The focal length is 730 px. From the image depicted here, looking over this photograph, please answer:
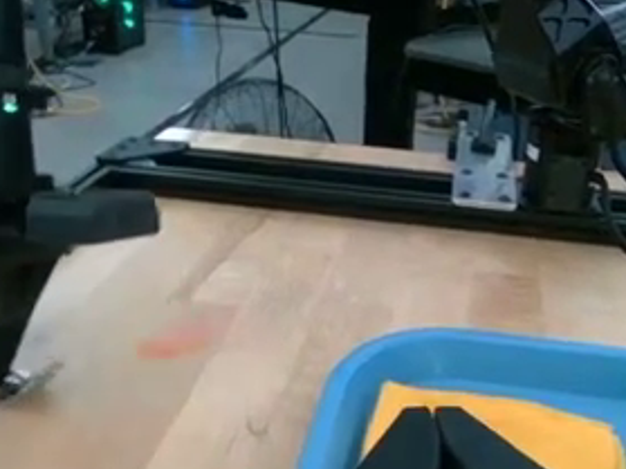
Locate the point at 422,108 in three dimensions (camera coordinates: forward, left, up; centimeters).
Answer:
(99.6, -15.1, 16.8)

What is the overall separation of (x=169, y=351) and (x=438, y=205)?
0.828 ft

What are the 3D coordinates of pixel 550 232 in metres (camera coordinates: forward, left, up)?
(0.551, -0.183, 0.001)

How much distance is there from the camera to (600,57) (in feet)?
1.676

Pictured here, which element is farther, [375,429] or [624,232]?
[624,232]

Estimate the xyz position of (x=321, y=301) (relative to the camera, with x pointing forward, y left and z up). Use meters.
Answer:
(0.460, -0.006, -0.043)

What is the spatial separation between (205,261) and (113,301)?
0.249 feet

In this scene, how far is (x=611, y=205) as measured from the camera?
0.573 metres

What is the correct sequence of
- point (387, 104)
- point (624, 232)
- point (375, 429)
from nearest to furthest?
point (375, 429)
point (624, 232)
point (387, 104)

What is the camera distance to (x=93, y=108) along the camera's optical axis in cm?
372.7

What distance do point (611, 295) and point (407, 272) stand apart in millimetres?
138

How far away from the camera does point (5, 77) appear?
0.333 metres

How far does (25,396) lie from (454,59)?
647 millimetres

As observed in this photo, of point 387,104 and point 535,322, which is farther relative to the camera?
point 387,104

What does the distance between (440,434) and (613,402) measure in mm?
314

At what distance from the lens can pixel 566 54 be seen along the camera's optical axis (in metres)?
0.500

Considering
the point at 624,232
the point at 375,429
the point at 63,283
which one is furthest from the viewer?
the point at 624,232

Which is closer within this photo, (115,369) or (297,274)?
(115,369)

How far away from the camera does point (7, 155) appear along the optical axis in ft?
1.084

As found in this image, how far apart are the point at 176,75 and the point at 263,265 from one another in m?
4.004

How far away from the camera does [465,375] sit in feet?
1.245

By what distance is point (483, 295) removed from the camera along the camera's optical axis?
0.472 m

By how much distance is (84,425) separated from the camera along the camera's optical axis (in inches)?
13.81
